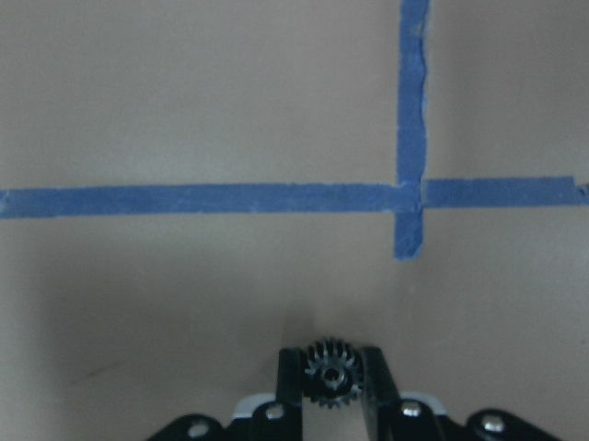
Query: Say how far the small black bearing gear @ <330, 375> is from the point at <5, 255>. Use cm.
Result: Around 12.0 cm, point to point.
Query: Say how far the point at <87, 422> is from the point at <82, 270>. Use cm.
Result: Around 5.9 cm, point to point.
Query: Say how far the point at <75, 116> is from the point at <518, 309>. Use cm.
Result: Around 16.6 cm, point to point.
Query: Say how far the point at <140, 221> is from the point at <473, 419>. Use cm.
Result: Around 11.7 cm, point to point.
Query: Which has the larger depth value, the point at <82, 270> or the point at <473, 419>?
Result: That would be the point at <82, 270>.
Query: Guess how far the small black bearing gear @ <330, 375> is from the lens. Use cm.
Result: Looks like 14.2 cm.
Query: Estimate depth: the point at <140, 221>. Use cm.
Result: Depth: 14.7 cm.
